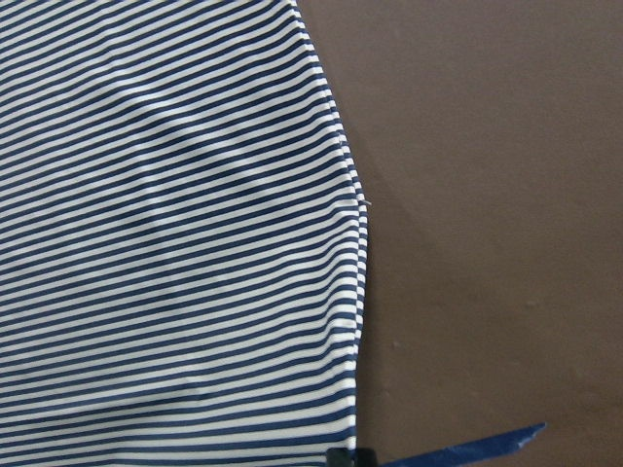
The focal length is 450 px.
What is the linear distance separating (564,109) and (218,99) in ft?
0.563

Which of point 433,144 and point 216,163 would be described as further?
point 216,163

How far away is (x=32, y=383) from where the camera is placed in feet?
0.880

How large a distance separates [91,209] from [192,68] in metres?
0.099

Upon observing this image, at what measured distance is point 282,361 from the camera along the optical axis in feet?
0.740

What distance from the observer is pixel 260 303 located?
237 mm

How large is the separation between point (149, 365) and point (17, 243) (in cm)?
11.3

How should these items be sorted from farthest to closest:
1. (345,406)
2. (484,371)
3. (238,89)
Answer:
1. (238,89)
2. (484,371)
3. (345,406)

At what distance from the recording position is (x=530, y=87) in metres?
0.210

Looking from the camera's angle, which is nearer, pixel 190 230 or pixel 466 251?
pixel 466 251

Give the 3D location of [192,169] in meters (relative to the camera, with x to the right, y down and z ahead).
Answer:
(-0.066, -0.034, 0.246)

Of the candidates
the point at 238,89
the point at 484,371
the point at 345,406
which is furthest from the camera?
the point at 238,89

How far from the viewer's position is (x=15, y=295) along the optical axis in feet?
0.893

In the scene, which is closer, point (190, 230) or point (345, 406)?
point (345, 406)

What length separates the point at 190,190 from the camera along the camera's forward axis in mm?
246

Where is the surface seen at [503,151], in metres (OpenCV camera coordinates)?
(0.090, -0.038, 0.213)

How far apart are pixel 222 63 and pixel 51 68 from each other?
110 mm

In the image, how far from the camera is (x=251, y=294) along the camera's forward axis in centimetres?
23.9

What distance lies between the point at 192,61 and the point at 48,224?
129mm

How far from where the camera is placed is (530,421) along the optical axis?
0.692 ft

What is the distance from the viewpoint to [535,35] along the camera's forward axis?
210mm

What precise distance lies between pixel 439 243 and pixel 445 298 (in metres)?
0.027

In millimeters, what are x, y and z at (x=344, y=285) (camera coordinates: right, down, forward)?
(15, 25, 211)
